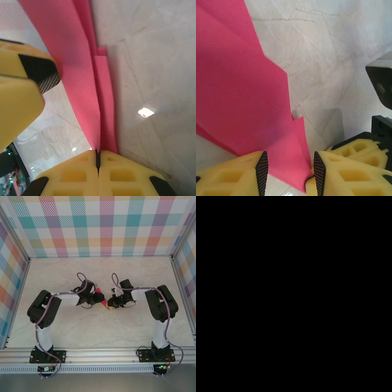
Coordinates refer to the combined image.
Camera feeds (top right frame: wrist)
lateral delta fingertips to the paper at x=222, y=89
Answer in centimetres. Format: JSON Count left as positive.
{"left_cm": 4}
